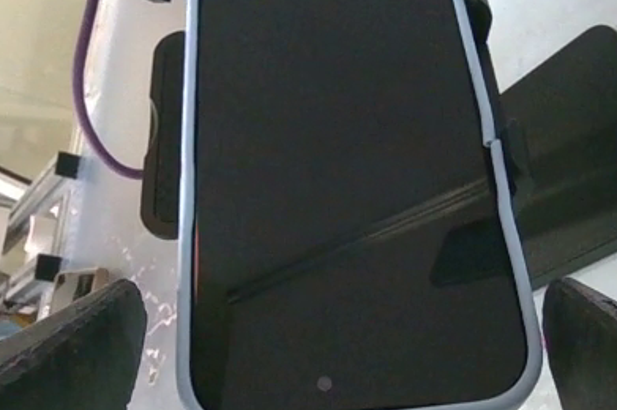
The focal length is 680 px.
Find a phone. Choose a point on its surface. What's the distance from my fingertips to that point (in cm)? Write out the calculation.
Where the fingertips would meet: at (340, 289), depth ≈ 14.9 cm
Phone: at (358, 316), depth ≈ 14.1 cm
Ahead = object depth − fingertip depth = 14.1 − 14.9 = -0.8 cm
Right of the fingertips ≈ 0.4 cm
Down from the fingertips ≈ 0.5 cm
Distance = √(ahead² + right² + down²) = √((-0.8)² + 0.4² + 0.5²) = 1.0 cm
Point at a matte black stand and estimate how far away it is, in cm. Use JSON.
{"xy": [600, 183], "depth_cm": 19.9}
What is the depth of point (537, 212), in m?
0.214
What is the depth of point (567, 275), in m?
0.210
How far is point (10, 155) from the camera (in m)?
1.915
